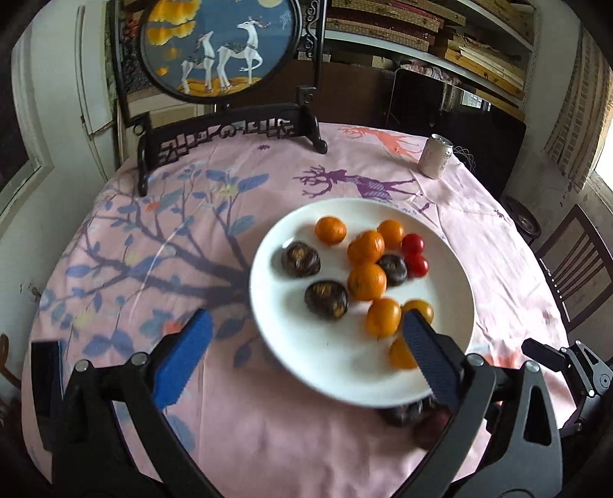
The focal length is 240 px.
[INFO] depth reading for the point at (397, 285): 250 millimetres
[INFO] camera-to-point at (398, 315) distance: 205 millimetres
[INFO] Distance (the point at (412, 185), the point at (271, 166)): 271 millimetres
[INFO] the point at (412, 185) z-depth: 418 millimetres
[INFO] the point at (271, 166) z-depth: 413 millimetres
